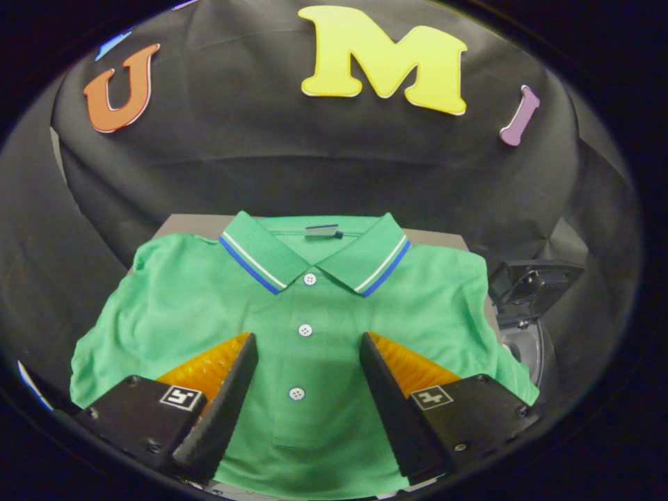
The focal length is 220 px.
Question: Camera-to-spot at pixel (300, 376) range?
A: 4.0 in
B: 6.1 in
Answer: A: 4.0 in

Question: Where along the depth axis is the spot at pixel (448, 115), counting from the camera?
A: 8.9 in
B: 43.7 in
C: 15.1 in
D: 25.7 in
Answer: C: 15.1 in

Question: Range to the black booth cloth seen at (250, 160)?
A: 26.3 in
B: 18.5 in
Answer: B: 18.5 in

Question: Where along the depth axis is the green polo shirt seen at (306, 327), counting from the camera?
A: 3.7 in
B: 7.2 in
C: 5.1 in
D: 10.1 in
Answer: C: 5.1 in

Question: When you look at this photo, can you tell me which of the two, the spot at pixel (404, 197) or the spot at pixel (326, 304), is positioned farther away from the camera that took it?
A: the spot at pixel (326, 304)
B: the spot at pixel (404, 197)
Answer: B: the spot at pixel (404, 197)

